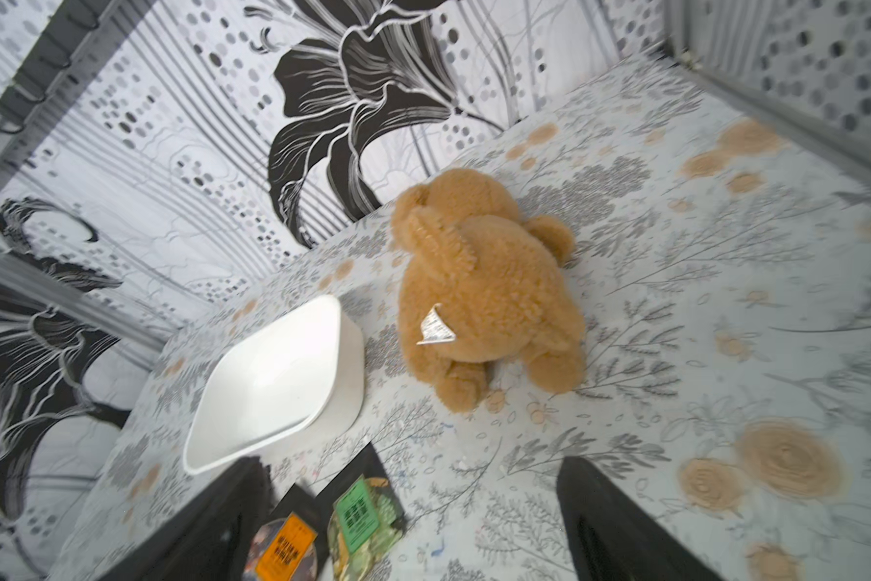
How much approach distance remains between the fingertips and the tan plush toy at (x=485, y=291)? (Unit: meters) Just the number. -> 0.125
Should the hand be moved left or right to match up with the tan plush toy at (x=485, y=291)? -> right
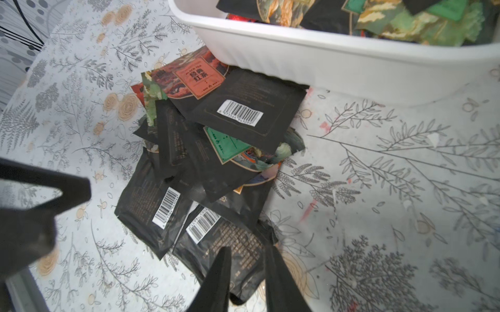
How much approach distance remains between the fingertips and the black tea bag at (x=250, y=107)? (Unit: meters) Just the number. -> 0.086
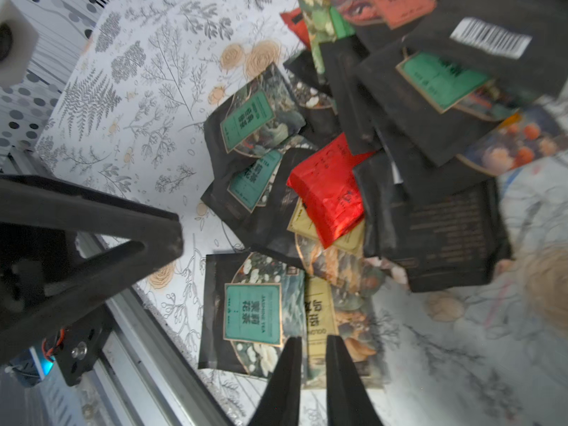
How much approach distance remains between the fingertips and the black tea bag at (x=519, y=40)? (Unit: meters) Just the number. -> 0.085
